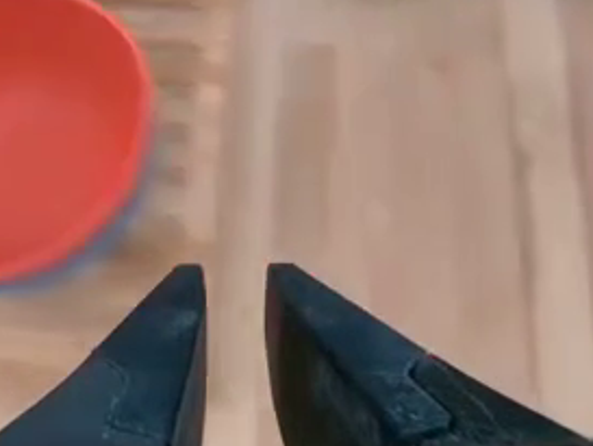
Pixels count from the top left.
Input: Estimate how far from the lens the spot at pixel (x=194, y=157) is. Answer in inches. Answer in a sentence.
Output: Seen from the camera, the spot at pixel (x=194, y=157) lies at a depth of 15.1 in.
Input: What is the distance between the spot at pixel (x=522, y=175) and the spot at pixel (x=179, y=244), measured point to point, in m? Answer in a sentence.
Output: The distance separating the spot at pixel (x=522, y=175) and the spot at pixel (x=179, y=244) is roughly 0.325 m.
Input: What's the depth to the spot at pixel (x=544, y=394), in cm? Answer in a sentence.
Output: The spot at pixel (x=544, y=394) appears at a camera distance of 52.8 cm.
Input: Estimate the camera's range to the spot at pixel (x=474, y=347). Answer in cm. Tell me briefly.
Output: The depth of the spot at pixel (x=474, y=347) is 53.5 cm.
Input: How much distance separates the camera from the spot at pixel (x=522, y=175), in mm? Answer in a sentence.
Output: The distance from the camera to the spot at pixel (x=522, y=175) is 584 mm.
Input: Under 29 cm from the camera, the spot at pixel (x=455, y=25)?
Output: no
